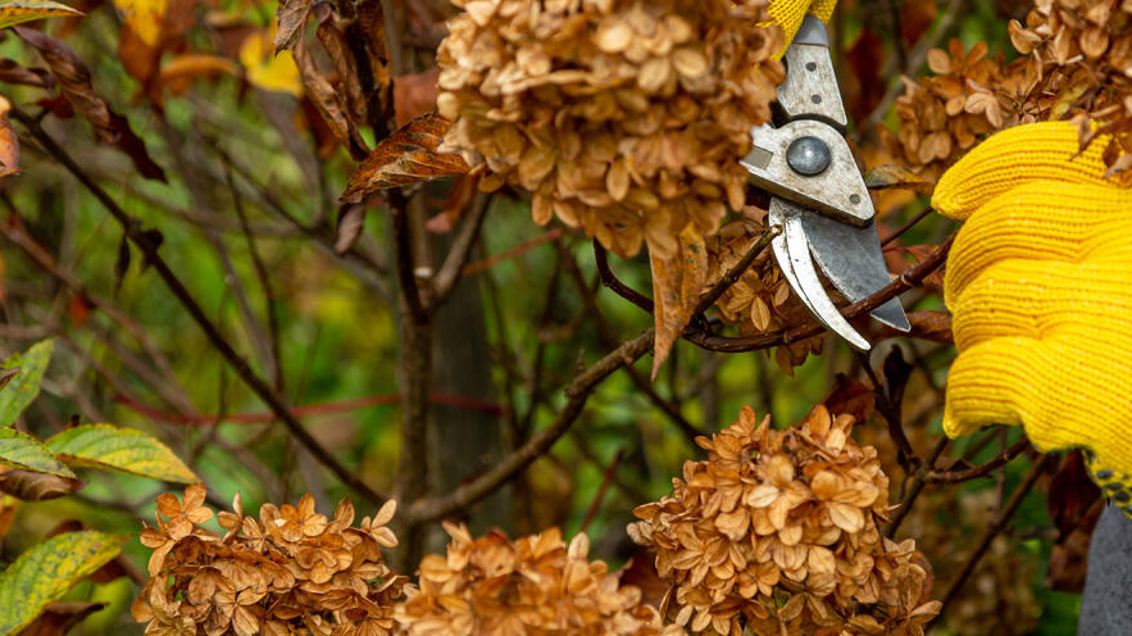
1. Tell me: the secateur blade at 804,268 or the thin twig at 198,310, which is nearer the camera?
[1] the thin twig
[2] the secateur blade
[2] the secateur blade
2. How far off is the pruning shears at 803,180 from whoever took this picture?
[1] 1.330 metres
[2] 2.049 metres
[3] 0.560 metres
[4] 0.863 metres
[3] 0.560 metres
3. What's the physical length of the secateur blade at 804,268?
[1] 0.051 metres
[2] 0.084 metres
[1] 0.051 metres
